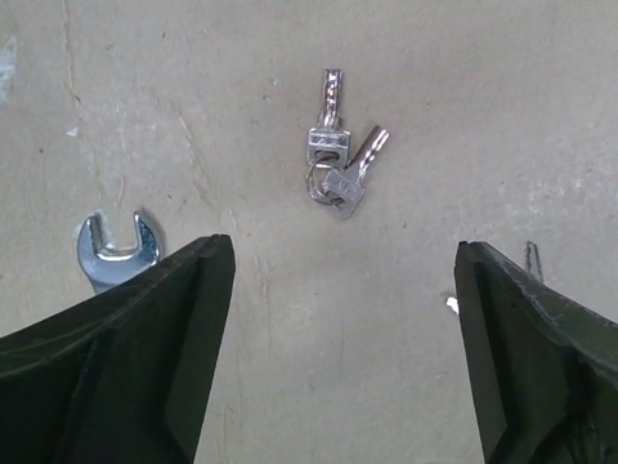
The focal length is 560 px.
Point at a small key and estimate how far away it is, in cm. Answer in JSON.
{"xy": [328, 138], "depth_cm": 23.1}
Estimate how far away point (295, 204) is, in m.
0.236
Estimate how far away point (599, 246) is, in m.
0.254
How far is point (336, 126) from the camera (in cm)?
23.1
